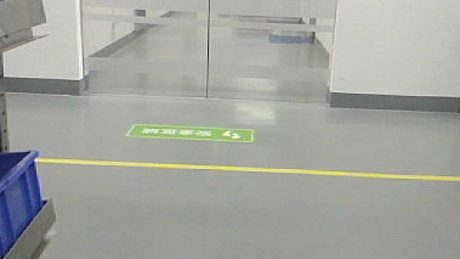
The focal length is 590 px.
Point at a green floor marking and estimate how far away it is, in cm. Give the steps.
Location: (155, 131)
Endpoints: (130, 130), (254, 136)
Size in the image = √((254 − 130)² + (136 − 130)²) = 124 px
Actual size ≈ 74.1 cm
Depth = focal length × actual size / size in the image = 590 × 74.1 / 124 = 352.6 cm
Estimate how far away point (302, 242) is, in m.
2.23
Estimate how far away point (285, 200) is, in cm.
260.7
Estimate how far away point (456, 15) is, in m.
4.21
